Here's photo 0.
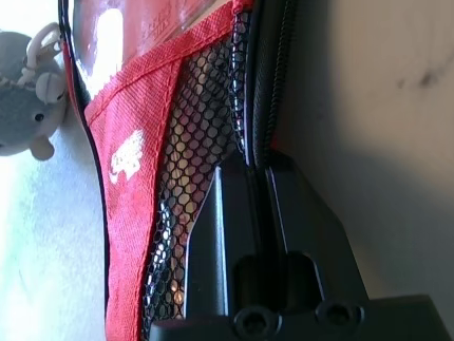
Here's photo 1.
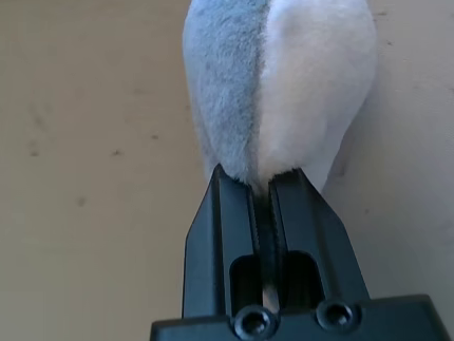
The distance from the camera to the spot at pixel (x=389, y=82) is 15 cm.
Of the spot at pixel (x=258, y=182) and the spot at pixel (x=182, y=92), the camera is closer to the spot at pixel (x=258, y=182).
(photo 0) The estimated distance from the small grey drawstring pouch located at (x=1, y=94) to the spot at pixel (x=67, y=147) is 5 cm.
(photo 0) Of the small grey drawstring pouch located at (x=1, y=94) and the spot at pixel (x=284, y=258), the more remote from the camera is the small grey drawstring pouch located at (x=1, y=94).
